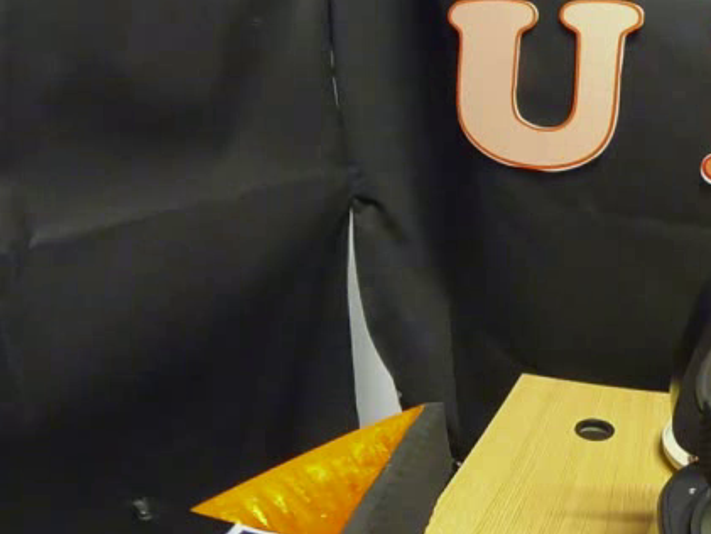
Who's closer to the camera, pixel column 683, row 158 or pixel column 338, row 335? Answer in a sentence.
In this photo, of pixel column 683, row 158 and pixel column 338, row 335, the one closer to the camera is pixel column 683, row 158.
which of pixel column 694, row 425 and pixel column 455, row 365 does the camera see from farther away
Answer in a sentence.
In terms of distance to the camera, between pixel column 694, row 425 and pixel column 455, row 365 the larger belongs to pixel column 455, row 365.
How far does pixel column 304, row 151 lie from the point of view of this shot? Answer in a sentence.
The z-distance from the camera to pixel column 304, row 151 is 37.1 inches.
what's the real distance pixel column 340, row 87 to pixel column 694, row 425
Reply in plain English.
Straight-line distance, pixel column 340, row 87 to pixel column 694, row 425: 34.5 inches.
Between pixel column 455, row 365 and pixel column 304, row 151, what's the distance? Answer in a sentence.
Between pixel column 455, row 365 and pixel column 304, row 151, the distance is 24.0 inches.
